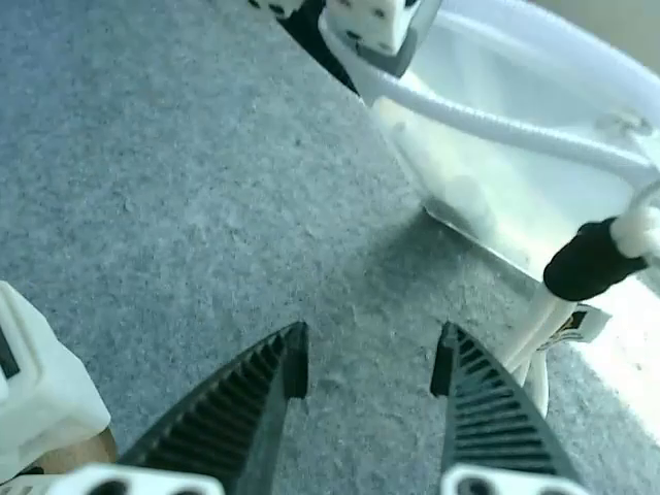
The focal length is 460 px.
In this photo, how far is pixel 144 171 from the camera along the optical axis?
33.6 centimetres

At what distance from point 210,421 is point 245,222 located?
0.240 m

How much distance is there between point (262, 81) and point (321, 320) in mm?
233

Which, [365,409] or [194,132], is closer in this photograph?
[365,409]

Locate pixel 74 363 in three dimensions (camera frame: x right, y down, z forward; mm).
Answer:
(-114, 49, 199)

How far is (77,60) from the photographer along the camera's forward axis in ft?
1.305

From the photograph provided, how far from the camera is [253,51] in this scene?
43.1 centimetres

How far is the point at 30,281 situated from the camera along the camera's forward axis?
0.916 feet

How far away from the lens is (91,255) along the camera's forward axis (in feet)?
0.964

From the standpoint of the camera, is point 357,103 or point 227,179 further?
point 357,103

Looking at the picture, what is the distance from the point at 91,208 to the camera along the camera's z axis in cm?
31.3

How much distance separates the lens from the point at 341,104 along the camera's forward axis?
15.77 inches

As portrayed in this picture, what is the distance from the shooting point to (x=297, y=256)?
0.308 m

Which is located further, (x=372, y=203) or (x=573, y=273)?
(x=372, y=203)

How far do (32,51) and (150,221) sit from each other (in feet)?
0.730

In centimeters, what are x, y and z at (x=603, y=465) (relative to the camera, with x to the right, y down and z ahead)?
(14.2, 11.8, 25.2)

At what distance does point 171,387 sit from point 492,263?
0.217 m
